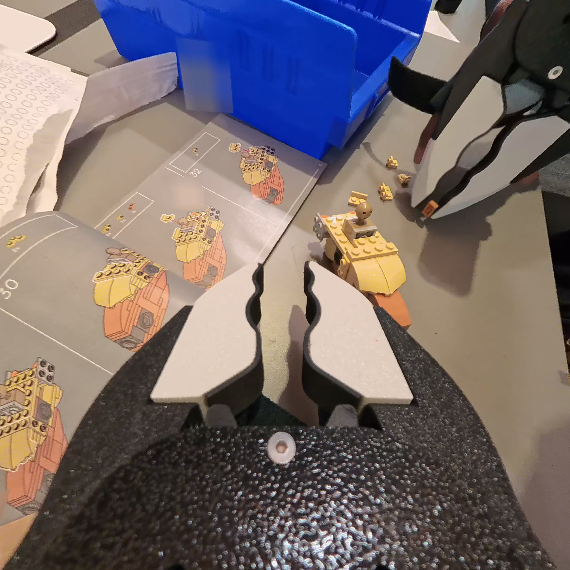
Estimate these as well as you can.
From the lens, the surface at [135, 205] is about 19.3 centimeters away.
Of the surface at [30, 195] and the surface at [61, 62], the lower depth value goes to the surface at [30, 195].
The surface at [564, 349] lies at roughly 19.4 centimeters from the camera.
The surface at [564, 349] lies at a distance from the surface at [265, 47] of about 33.6 centimeters.
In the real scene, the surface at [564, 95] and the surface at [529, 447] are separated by 22.7 centimeters, point to point.
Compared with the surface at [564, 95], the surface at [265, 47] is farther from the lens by 3.5 centimeters.
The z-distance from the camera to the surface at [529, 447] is 16.1 centimeters.
